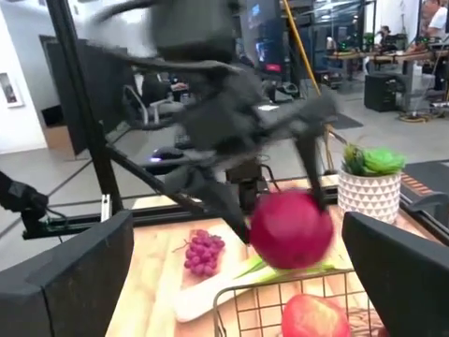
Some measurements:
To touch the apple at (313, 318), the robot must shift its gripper ten centimetres right, twenty-one centimetres down and fifteen centimetres forward.
